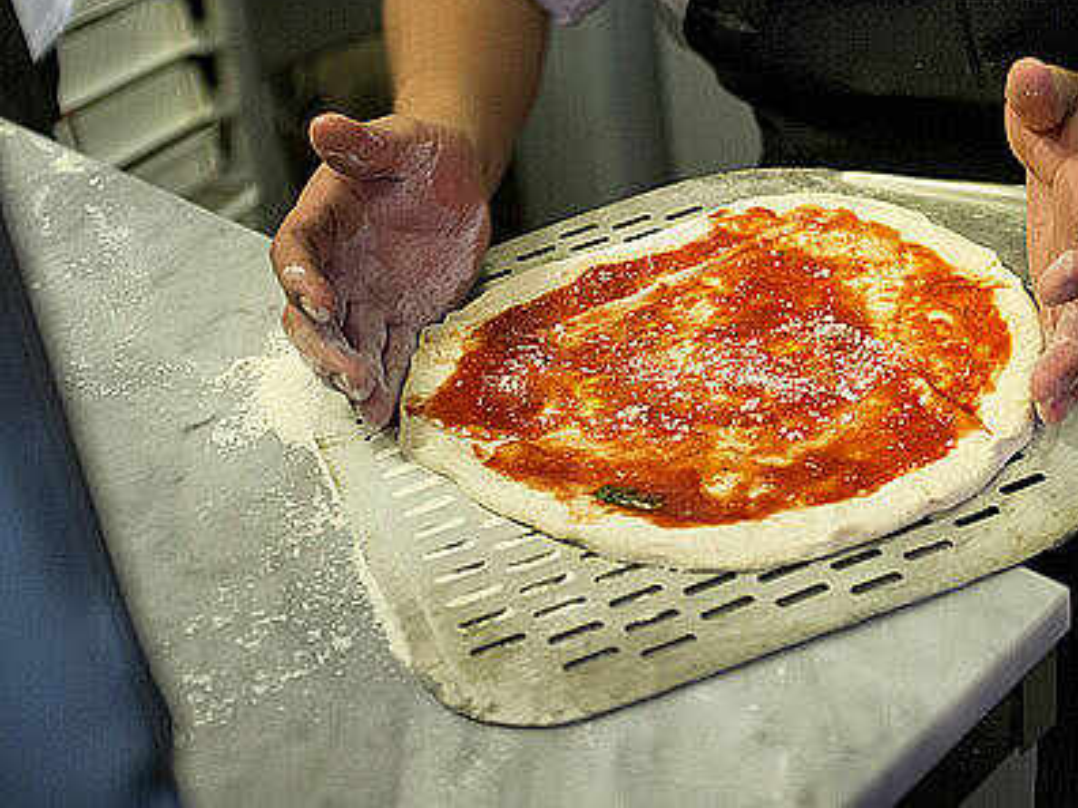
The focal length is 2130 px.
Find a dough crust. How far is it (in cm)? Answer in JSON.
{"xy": [755, 531], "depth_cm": 96.1}
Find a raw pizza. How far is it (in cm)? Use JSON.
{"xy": [733, 387], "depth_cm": 108.4}
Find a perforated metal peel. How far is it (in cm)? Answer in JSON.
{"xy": [698, 627], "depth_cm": 90.1}
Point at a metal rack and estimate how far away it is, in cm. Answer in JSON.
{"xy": [167, 44], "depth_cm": 209.2}
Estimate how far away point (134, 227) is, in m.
1.248
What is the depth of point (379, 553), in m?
0.953
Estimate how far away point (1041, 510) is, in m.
0.971
